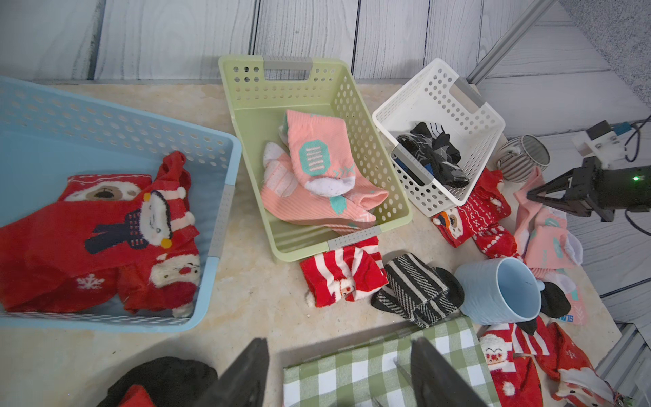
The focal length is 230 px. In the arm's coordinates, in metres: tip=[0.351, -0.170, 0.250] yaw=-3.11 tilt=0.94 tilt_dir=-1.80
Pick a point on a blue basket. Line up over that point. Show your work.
Blue basket: at (66, 134)
Spot straight below the gripper: (275, 332)
Gap right in the picture ≈ -0.277 m
Gap up in the picture ≈ 0.212 m
Picture right, in the arm's axes = (cos(yaw), sin(yaw)) = (cos(-3.11), sin(-3.11)) = (-1.000, -0.032)
Picture up, in the arm's axes = (-sin(yaw), cos(yaw)) = (0.032, -1.000)
Move = gap right × picture right + gap up × picture up = -0.277 × (-1.000, -0.032) + 0.212 × (0.032, -1.000) = (0.284, -0.203) m
Target = tip + move = (0.351, -0.170) + (0.284, -0.203) = (0.635, -0.373) m
Length of the move = √(0.284² + (-0.203)²) = 0.349 m
Lined up before the move (within 0.02 m)? 0.349 ≥ 0.02, so no
